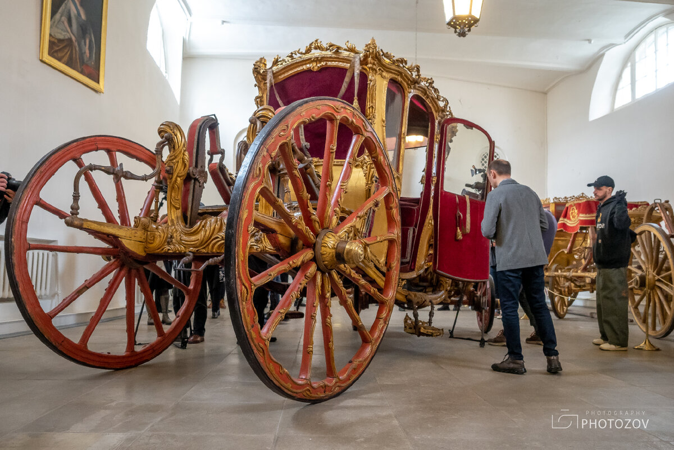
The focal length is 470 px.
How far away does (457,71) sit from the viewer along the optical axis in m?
11.6

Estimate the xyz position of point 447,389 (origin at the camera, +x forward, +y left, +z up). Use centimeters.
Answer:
(279, -66, -98)

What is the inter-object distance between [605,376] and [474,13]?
3.36 metres

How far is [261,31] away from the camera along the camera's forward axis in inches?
390

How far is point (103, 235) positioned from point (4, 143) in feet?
9.49

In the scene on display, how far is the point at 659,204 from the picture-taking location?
483cm

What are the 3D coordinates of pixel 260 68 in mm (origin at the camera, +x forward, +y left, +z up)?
(3633, 589, 1212)

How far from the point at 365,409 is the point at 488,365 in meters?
1.61

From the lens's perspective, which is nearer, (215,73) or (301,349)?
(301,349)

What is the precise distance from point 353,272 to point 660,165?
27.1ft

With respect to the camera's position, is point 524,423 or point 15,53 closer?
point 524,423

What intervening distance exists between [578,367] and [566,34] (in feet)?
26.7

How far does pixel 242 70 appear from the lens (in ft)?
36.9

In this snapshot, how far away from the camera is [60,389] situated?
8.77 ft

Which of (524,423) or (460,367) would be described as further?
(460,367)

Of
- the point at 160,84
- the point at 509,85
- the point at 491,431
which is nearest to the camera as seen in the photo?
the point at 491,431

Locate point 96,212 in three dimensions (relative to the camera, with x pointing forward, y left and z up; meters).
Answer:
(6.21, 3.19, 0.16)

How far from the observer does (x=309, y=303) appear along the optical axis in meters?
2.27

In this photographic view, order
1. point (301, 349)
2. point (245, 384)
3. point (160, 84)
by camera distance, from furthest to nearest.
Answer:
point (160, 84) → point (301, 349) → point (245, 384)

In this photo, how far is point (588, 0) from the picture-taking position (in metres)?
8.15

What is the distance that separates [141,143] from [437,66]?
7.25 m

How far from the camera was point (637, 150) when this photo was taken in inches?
356

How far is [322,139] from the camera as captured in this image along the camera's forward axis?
386 centimetres
